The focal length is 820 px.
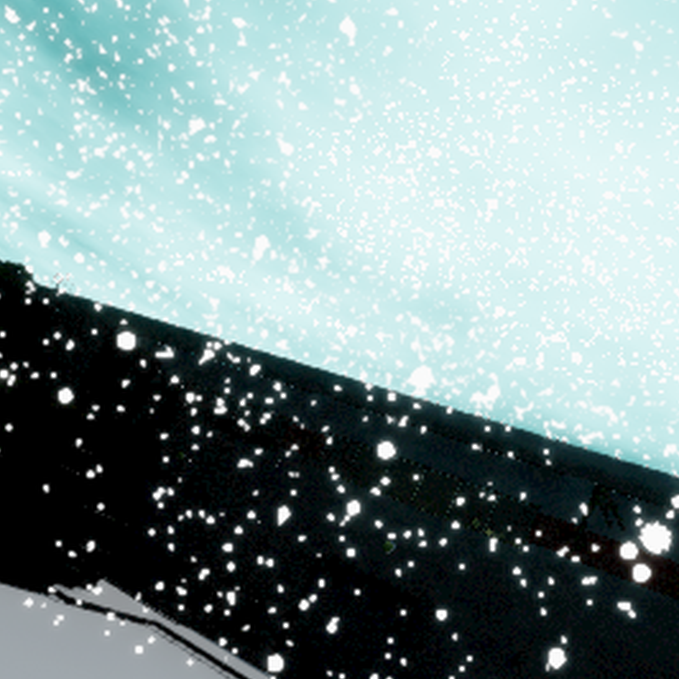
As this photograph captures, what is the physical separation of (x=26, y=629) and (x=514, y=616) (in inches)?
535

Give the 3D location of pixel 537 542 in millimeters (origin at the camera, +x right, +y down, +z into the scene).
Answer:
(6352, 6529, 25156)

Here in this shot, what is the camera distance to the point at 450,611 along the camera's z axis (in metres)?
25.5

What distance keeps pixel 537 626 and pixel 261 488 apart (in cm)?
1231

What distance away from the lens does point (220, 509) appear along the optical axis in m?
32.3

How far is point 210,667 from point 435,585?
24.9ft

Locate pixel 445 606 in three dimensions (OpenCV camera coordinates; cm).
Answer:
(350, 870, 2571)

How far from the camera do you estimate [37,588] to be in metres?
25.0

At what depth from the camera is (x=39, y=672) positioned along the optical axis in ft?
55.1

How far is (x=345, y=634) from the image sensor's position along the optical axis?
89.7 feet

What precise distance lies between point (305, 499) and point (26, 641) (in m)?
13.1

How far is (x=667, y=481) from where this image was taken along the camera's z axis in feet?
78.0

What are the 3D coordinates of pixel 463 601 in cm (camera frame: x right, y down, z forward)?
(404, 847, 2548)

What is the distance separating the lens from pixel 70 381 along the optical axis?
88.2 ft

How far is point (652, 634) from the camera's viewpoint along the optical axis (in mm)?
22173

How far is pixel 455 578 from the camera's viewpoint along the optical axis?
85.3 feet
